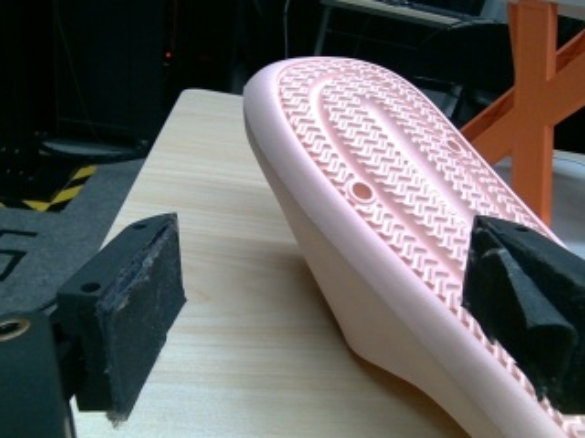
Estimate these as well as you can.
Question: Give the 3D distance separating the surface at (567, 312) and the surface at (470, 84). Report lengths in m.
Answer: 1.149 m

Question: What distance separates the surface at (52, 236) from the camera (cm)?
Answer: Around 114.3 cm.

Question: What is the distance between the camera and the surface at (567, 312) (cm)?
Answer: The camera is 6.9 cm from the surface at (567, 312).

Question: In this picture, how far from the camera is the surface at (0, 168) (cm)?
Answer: The surface at (0, 168) sits about 135.0 cm away.

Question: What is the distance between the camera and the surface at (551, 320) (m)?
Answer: It's 0.069 m away.

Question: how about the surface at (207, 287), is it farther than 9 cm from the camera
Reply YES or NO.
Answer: YES

